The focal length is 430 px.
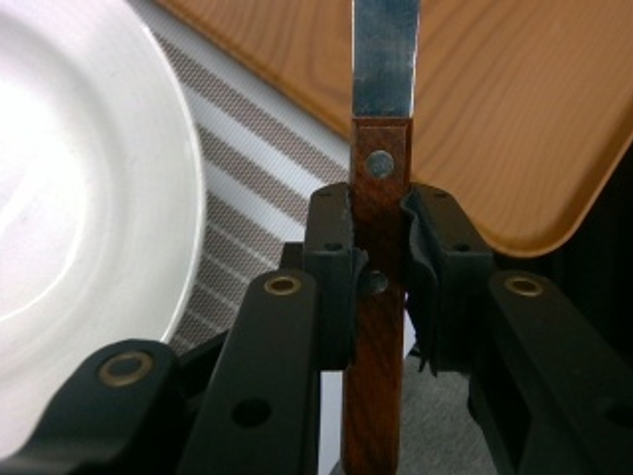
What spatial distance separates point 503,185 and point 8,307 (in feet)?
0.742

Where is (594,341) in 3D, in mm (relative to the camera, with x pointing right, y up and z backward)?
(41, -15, -59)

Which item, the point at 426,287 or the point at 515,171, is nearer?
the point at 426,287

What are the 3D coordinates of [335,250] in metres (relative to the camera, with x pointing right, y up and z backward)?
(0.004, -0.002, -0.083)

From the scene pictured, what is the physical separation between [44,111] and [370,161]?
0.496 ft

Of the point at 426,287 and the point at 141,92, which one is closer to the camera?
the point at 426,287

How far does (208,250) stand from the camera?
197mm

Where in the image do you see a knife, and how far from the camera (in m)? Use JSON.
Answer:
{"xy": [380, 187], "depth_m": 0.104}

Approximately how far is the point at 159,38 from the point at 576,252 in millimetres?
234

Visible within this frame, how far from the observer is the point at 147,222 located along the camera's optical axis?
0.554 feet

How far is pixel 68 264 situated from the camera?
0.185 m

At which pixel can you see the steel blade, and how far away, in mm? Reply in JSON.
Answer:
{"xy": [386, 54], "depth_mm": 96}

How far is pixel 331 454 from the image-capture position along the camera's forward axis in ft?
0.663

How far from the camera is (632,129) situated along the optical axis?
20.4 centimetres

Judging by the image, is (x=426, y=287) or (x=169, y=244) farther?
(x=169, y=244)

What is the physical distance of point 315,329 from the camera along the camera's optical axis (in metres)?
0.067

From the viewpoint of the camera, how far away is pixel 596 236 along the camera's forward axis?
221mm

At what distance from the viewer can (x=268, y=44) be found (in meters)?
0.196

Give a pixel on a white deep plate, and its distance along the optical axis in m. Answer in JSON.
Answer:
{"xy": [16, 198], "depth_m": 0.183}

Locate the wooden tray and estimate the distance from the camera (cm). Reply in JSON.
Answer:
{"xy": [533, 90], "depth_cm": 20.9}

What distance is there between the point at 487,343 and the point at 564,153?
0.580 feet
